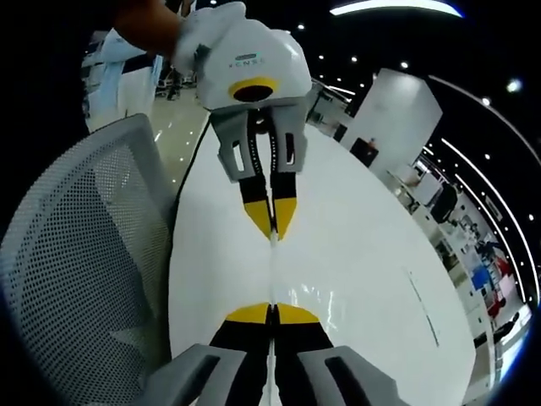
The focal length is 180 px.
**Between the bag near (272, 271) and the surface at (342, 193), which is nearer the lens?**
bag near (272, 271)

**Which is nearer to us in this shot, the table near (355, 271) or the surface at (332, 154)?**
table near (355, 271)

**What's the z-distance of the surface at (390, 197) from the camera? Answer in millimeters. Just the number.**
919

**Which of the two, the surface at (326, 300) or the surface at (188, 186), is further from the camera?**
surface at (188, 186)

